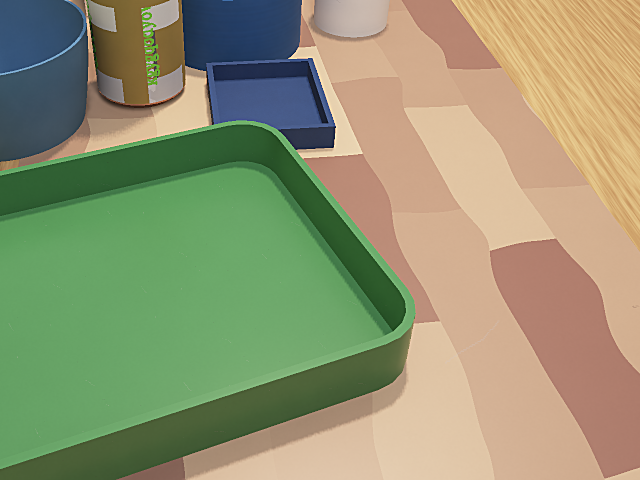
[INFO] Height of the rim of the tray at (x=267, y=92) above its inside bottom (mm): 10 mm
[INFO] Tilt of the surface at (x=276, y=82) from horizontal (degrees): 1°
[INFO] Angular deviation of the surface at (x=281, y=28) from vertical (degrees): 0°
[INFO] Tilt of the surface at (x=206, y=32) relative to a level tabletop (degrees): 90°
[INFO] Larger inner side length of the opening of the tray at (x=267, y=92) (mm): 71 mm
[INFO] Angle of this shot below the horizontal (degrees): 40°
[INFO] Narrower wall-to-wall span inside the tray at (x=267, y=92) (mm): 58 mm
